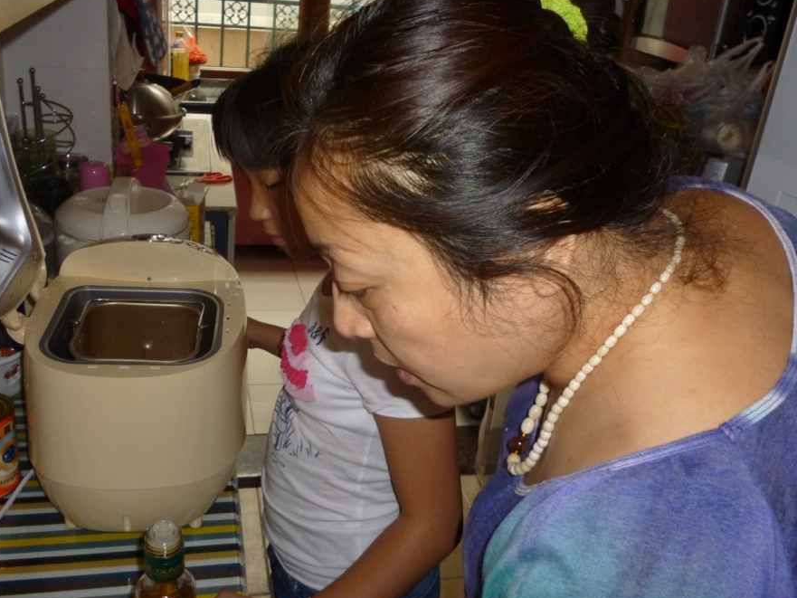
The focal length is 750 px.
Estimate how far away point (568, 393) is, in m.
0.47
